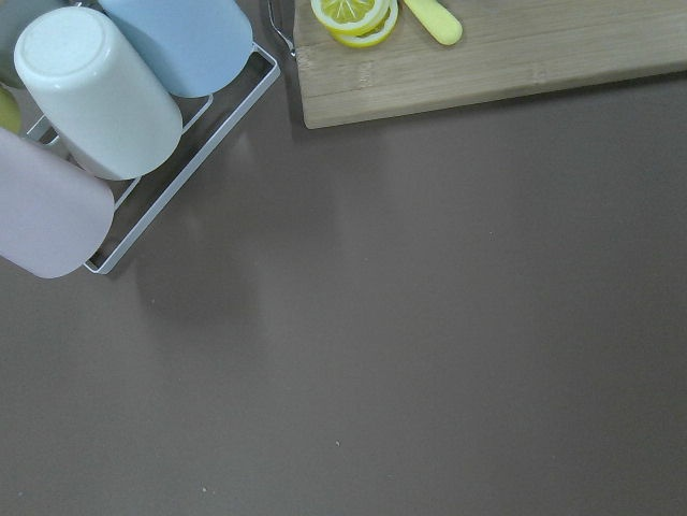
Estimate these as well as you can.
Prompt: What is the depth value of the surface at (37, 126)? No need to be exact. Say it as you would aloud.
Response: Four hundred twenty-nine millimetres

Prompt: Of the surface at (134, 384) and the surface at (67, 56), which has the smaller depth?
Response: The surface at (67, 56)

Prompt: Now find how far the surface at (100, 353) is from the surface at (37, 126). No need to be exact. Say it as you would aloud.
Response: Two hundred four millimetres

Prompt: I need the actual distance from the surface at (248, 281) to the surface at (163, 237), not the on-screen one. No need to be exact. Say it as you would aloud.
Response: Eighty-one millimetres

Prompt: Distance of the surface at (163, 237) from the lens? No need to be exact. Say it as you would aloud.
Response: Four hundred twelve millimetres

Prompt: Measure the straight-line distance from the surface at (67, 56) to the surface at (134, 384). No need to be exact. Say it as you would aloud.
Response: Two hundred forty-nine millimetres

